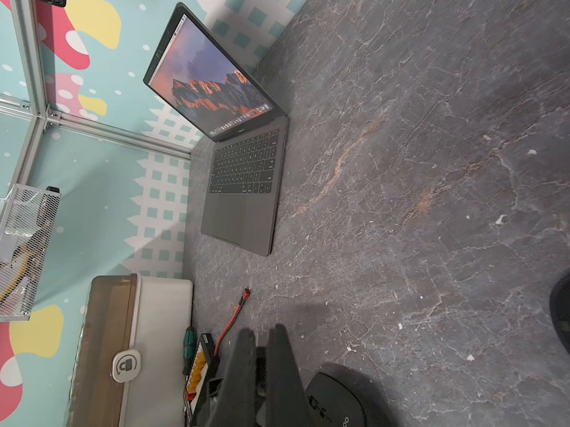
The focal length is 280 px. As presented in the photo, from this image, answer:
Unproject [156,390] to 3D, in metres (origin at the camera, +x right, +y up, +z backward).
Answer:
(-0.261, -0.330, -0.555)

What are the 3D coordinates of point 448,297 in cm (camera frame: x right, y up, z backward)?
(12.7, -6.1, -23.4)

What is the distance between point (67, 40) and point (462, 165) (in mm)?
740

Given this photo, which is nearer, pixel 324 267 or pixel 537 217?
pixel 537 217

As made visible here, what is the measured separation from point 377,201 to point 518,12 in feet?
0.571

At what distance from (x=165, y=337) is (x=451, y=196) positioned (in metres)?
0.592

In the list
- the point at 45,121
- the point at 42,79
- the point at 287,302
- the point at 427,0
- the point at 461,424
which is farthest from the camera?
the point at 45,121

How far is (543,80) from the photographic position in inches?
8.04

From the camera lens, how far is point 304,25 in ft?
1.481

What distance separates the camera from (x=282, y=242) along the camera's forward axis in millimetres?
416

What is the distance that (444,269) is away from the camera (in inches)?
9.42

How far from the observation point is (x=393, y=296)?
0.887ft

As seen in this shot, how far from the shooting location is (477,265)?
0.730ft

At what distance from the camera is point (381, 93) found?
30.9cm

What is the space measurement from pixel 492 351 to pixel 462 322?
0.022m

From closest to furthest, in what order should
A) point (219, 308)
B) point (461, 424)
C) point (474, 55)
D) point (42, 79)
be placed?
point (461, 424) < point (474, 55) < point (219, 308) < point (42, 79)

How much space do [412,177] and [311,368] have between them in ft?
0.751

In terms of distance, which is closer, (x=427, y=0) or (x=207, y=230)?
(x=427, y=0)

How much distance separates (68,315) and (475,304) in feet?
2.701

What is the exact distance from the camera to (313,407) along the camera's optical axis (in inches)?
11.48

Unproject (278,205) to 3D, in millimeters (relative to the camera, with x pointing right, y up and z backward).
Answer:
(-14, 13, -438)

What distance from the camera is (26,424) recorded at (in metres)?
0.571

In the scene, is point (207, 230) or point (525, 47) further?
point (207, 230)
